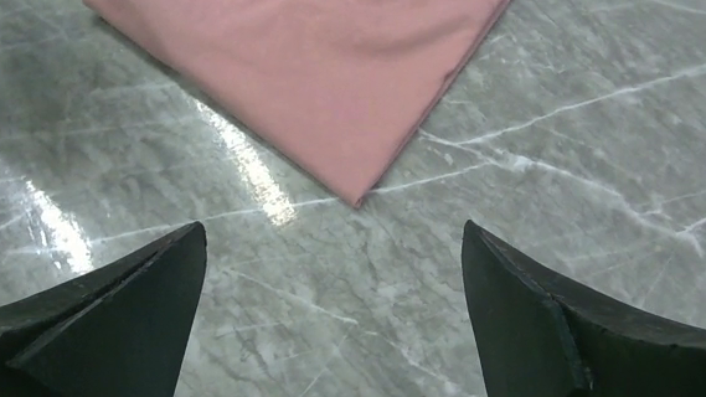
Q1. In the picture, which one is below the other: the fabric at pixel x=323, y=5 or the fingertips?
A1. the fingertips

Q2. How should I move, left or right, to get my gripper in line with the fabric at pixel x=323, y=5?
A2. left

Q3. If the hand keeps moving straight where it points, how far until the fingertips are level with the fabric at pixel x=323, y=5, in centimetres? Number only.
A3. 25.3

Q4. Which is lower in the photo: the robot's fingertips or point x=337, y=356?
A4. point x=337, y=356

